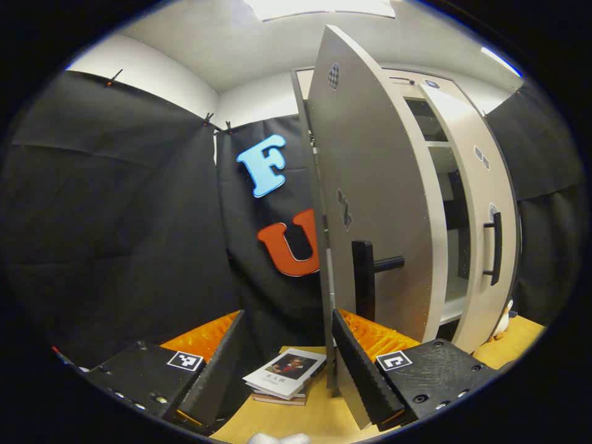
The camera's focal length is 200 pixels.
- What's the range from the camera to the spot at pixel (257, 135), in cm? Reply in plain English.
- The range from the camera to the spot at pixel (257, 135) is 96.2 centimeters.
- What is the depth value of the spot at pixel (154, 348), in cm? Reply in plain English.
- The camera is separated from the spot at pixel (154, 348) by 6.1 centimeters.
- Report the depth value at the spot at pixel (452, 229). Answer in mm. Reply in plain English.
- The spot at pixel (452, 229) lies at roughly 518 millimeters from the camera.
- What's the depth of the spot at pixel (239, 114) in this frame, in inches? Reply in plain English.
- From the lens, the spot at pixel (239, 114) is about 53.8 inches away.
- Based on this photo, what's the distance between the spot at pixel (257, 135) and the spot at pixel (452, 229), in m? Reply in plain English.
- The direct distance between the spot at pixel (257, 135) and the spot at pixel (452, 229) works out to 1.018 meters.
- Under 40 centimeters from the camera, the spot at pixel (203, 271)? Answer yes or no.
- No
